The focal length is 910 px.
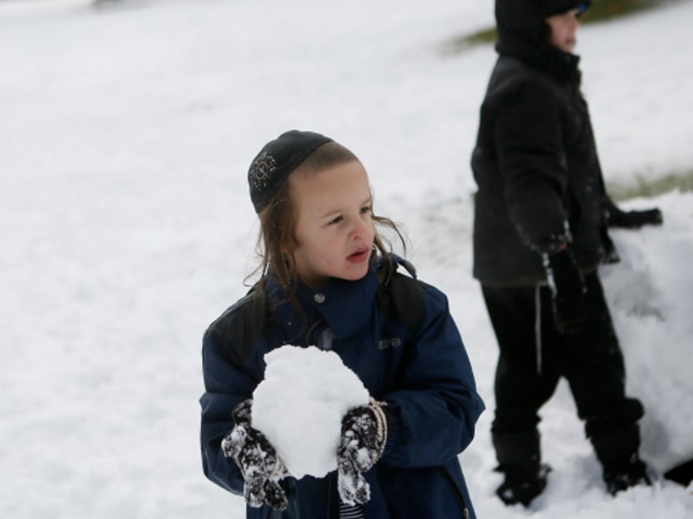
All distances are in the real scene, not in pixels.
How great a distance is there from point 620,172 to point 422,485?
6.42m

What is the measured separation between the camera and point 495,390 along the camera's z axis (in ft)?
12.2

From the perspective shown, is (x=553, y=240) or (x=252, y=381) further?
(x=553, y=240)

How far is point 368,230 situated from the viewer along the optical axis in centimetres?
202

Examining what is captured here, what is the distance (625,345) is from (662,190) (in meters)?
3.84

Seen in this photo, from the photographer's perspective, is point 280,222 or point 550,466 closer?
point 280,222

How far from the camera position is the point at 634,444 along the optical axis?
3.57 meters

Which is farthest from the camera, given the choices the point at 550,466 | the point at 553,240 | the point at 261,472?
the point at 550,466

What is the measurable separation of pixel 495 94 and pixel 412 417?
1.68 m

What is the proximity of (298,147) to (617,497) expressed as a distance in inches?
88.7

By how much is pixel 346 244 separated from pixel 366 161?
7.85 metres

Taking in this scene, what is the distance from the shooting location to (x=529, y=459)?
3.73 metres

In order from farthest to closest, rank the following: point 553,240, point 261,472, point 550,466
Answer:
point 550,466 > point 553,240 > point 261,472

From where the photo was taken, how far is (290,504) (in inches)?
81.9

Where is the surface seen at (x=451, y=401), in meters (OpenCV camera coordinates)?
(0.24, 0.32, 2.05)

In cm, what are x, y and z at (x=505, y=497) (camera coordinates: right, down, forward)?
(65, 97, 375)

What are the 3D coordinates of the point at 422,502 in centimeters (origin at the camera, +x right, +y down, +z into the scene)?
(17, 55, 208)

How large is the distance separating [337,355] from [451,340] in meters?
0.34

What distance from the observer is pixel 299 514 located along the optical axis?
2.05 metres

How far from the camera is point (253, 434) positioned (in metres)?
1.85

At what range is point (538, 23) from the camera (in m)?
3.27

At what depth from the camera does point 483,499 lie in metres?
3.81

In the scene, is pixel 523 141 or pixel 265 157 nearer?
pixel 265 157
